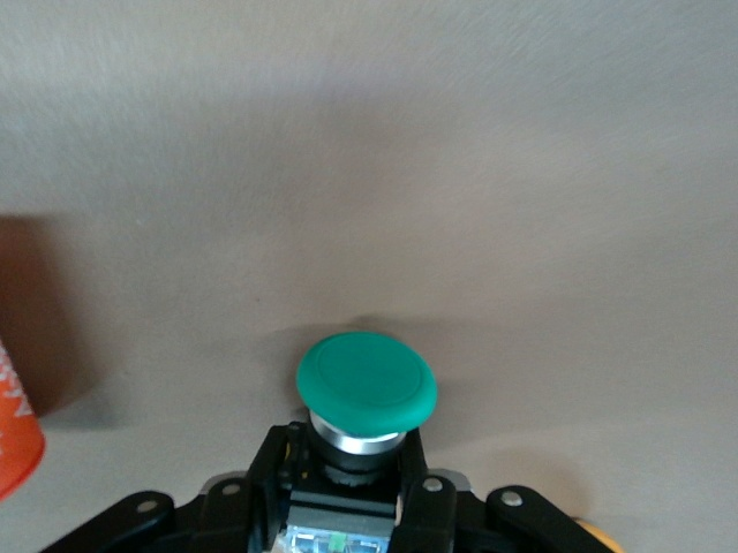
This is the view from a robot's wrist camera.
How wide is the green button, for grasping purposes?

3.8 cm

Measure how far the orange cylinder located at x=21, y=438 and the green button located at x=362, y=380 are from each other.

10.7 cm

